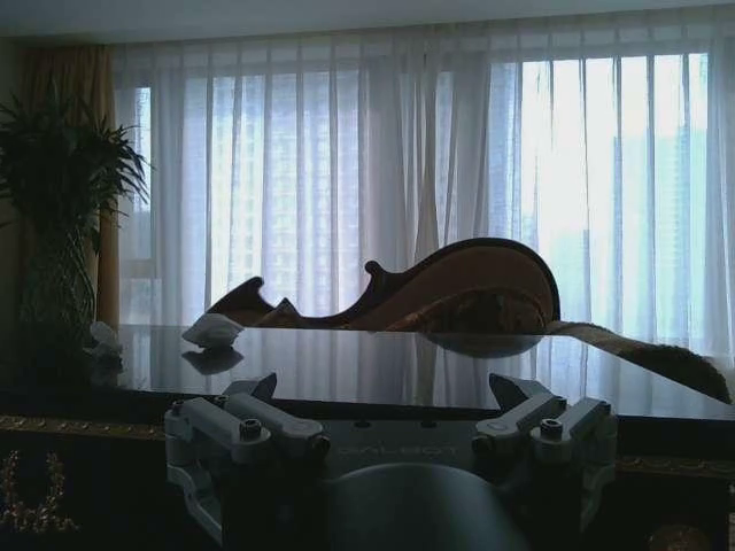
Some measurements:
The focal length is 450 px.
Question: which is nearer, pixel (641, 137) or pixel (32, 282)
Answer: Pixel (32, 282)

Question: So how far away from us is pixel (539, 250) in this picture?
Answer: 2.50 metres

Question: Report the depth value at pixel (403, 67).
Answer: 2.60 metres

